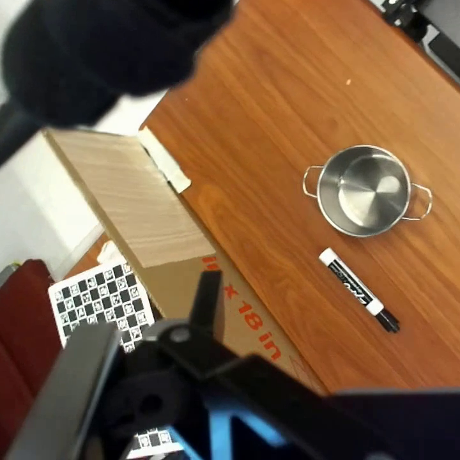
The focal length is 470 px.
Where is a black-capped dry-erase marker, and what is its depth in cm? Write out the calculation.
Location: (359, 289)
Edges: (322, 251), (397, 331)
Apparent span = √((397 − 322)² + (331 − 251)²) = 110 px
True span ≈ 12.7 cm
Depth = focal length × true span ÷ apparent span = 470 × 12.7 ÷ 110 = 54.3 cm
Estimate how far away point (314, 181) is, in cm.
58.7
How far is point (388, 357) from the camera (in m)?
0.552
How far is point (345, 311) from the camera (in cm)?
57.3
